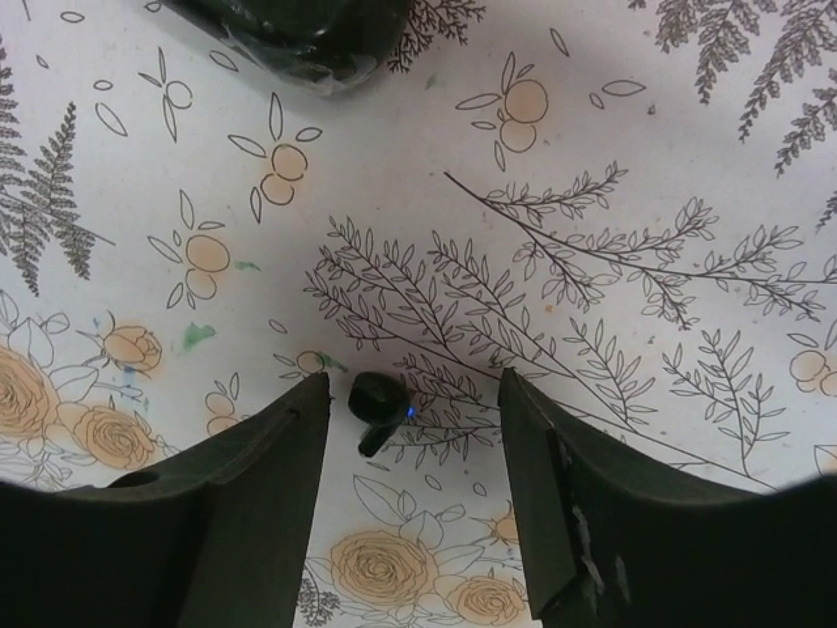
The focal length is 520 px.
> Need depth of the glossy black earbud from the camera. In mm, please.
152 mm
> What side-to-side motion aligns the claw with the glossy black earbud? In mm, please.
10 mm to the left
